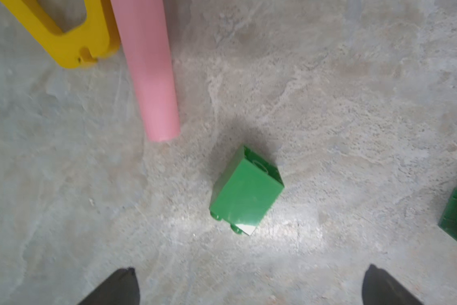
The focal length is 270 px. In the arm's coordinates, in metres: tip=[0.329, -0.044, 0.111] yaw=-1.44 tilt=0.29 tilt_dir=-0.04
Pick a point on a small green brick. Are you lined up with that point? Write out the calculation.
Small green brick: pixel (250, 186)
Going straight down, the gripper lands at: (245, 191)
Error right in the picture: about 0.003 m
Error up in the picture: about 0.003 m
Picture right, in the arm's axes = (cos(yaw), sin(yaw)) = (cos(-1.44), sin(-1.44)) = (0.130, -0.991)
Picture up, in the arm's axes = (-sin(yaw), cos(yaw)) = (0.991, 0.130)
Move = error right * picture right + error up * picture up = 0.003 * (0.130, -0.991) + 0.003 * (0.991, 0.130) = (0.003, -0.003) m
Goal = tip + move = (0.329, -0.044) + (0.003, -0.003) = (0.332, -0.047) m
Length of the move = sqrt(0.003^2 + (-0.003)^2) = 0.004 m
Lined up (within 0.02 m)? 0.004 < 0.02, so yes
